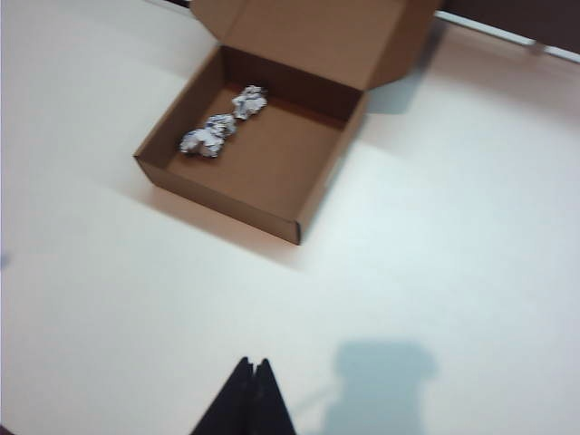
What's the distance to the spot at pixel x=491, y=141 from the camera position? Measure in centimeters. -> Roughly 52.3 centimeters
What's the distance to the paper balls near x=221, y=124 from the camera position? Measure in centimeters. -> Roughly 52.4 centimeters
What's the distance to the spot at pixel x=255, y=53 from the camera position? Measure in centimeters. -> Roughly 51.5 centimeters
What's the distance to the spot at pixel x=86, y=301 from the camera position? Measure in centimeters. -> Roughly 45.5 centimeters
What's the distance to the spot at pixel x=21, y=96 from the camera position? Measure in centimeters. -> Roughly 58.2 centimeters
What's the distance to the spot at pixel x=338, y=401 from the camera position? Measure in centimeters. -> Roughly 40.5 centimeters
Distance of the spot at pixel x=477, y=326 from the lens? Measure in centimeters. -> Roughly 43.0 centimeters
